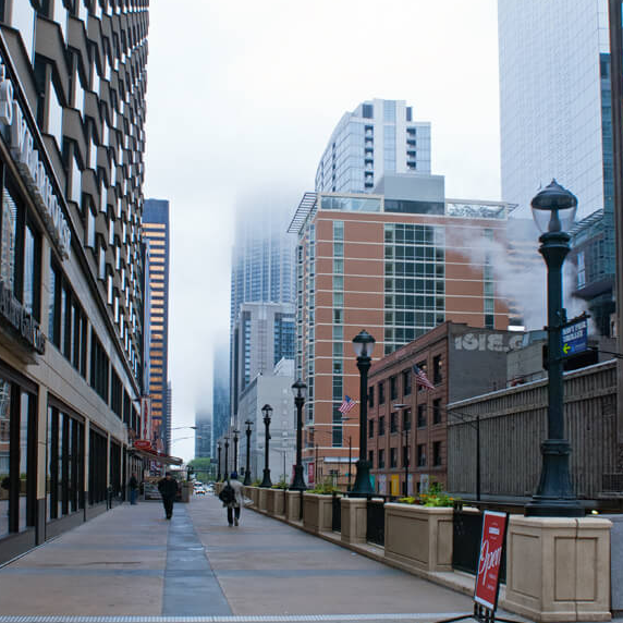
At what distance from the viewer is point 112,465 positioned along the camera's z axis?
52188mm

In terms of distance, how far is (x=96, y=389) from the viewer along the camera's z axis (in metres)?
38.2

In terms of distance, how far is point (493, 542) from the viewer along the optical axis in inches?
388

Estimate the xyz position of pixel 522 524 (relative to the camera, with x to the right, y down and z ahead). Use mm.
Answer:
(2533, 2559, 11097)

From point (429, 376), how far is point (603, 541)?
66763 mm

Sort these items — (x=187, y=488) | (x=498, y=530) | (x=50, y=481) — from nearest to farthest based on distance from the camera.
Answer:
(x=498, y=530)
(x=50, y=481)
(x=187, y=488)

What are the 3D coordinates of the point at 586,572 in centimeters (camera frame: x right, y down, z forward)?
(316, 299, 1060)

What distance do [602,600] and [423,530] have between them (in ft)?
14.7

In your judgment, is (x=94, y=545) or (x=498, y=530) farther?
(x=94, y=545)

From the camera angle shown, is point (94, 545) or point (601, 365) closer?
point (94, 545)

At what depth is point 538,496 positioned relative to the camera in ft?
36.4

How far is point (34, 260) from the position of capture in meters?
20.1

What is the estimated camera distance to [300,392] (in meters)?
33.5

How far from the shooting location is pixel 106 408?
43.3 metres

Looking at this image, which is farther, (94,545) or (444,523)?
(94,545)

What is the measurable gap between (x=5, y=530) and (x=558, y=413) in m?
10.6

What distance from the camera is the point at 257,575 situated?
15.2 m

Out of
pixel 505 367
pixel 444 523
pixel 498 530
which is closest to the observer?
pixel 498 530

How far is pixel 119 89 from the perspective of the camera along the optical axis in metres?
45.4

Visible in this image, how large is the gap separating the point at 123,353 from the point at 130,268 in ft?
26.4

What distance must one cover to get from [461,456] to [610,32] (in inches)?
1213

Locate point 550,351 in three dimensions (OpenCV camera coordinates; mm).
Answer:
(3005, 500, 11590)

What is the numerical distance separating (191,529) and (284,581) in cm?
1372
